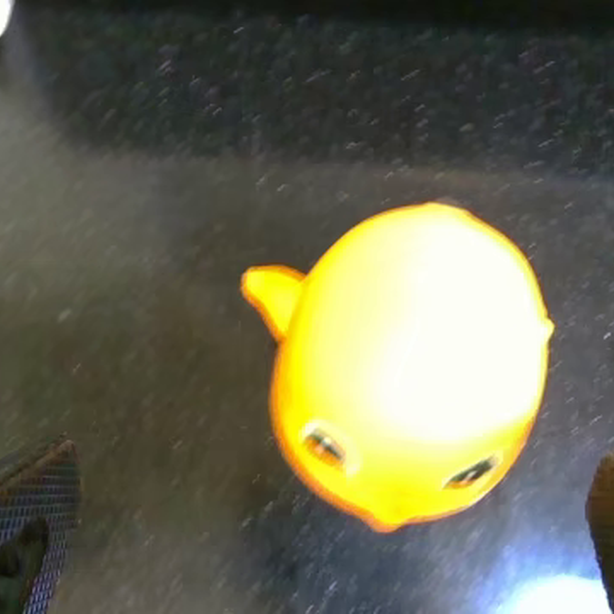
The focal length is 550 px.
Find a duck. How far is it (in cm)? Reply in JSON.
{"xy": [413, 384], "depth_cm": 10.2}
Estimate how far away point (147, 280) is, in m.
0.254
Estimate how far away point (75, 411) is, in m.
0.240
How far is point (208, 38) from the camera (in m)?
0.287
